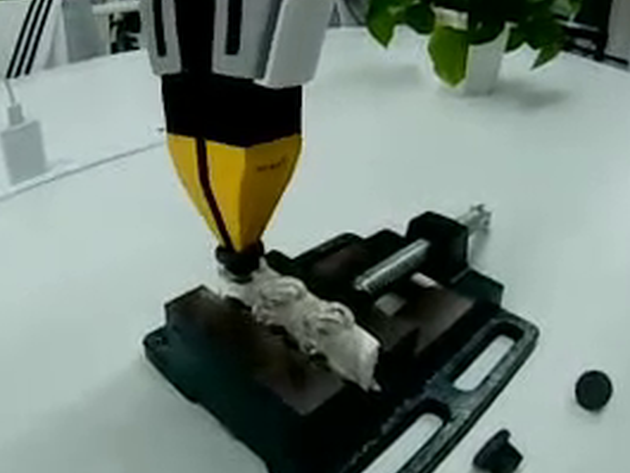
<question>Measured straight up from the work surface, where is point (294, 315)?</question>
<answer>Its height is 4.9 centimetres.</answer>
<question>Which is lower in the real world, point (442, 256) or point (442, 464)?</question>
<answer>Point (442, 464) is lower.</answer>
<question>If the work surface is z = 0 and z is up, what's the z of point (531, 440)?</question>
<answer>It's 0.0 centimetres up.</answer>
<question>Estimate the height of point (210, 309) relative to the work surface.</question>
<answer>Its height is 4.4 centimetres.</answer>
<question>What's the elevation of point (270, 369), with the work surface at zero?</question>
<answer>It's 4.3 centimetres up.</answer>
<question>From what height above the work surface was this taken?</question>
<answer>The camera is at 16.2 centimetres.</answer>
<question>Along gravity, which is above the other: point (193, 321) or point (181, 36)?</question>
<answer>It's point (181, 36).</answer>
